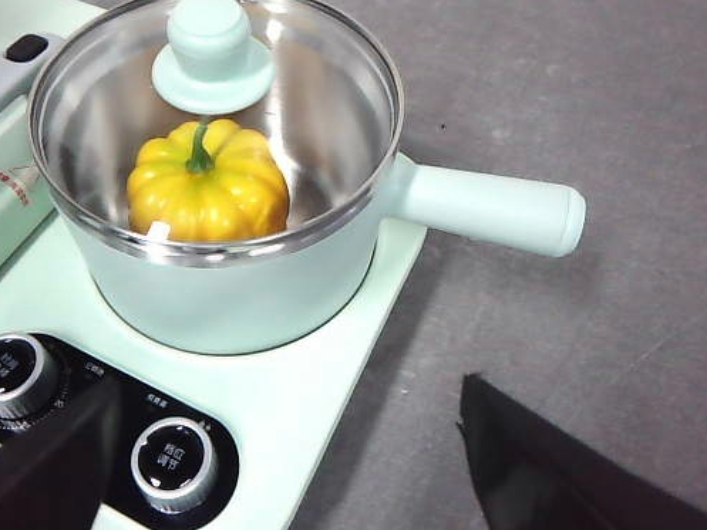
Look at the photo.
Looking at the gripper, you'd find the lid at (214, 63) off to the left in this shot.
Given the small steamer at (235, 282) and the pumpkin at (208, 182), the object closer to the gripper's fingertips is the small steamer.
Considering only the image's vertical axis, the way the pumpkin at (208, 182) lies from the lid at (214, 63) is down.
